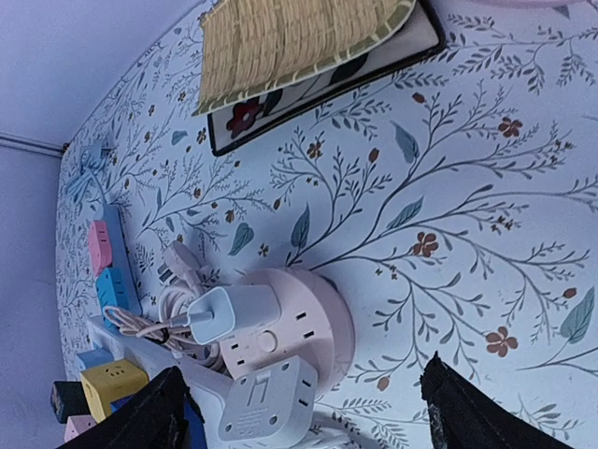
How far should you strafe to line up with the small white plug?
A: left: 37 millimeters B: right: 37 millimeters
A: left: 37 millimeters
Which horizontal and vertical shift centers the end effector on the larger white adapter?
A: left: 18 millimeters / down: 71 millimeters B: left: 18 millimeters / up: 71 millimeters
A: left: 18 millimeters / down: 71 millimeters
Fingertips to the round pink socket: how far?
A: 59 millimeters B: 95 millimeters
B: 95 millimeters
If the hand keeps moving straight where it points, how far until the fingertips are level with the small white plug?
A: 707 millimeters B: 148 millimeters C: 68 millimeters D: 324 millimeters
C: 68 millimeters
Would a 20 millimeters advance of the TCP along its approach vector fall short of the larger white adapter?
A: Yes B: No
A: Yes
